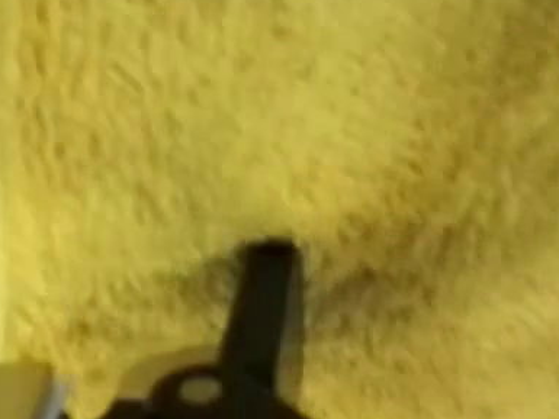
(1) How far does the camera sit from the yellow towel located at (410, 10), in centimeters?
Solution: 14
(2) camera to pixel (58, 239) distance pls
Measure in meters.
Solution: 0.16
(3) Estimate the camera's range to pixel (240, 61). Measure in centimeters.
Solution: 14
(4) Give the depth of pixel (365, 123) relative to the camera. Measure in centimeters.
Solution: 15
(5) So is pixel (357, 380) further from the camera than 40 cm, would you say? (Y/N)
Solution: N.
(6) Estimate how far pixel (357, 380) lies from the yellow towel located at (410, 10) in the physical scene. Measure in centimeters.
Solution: 6
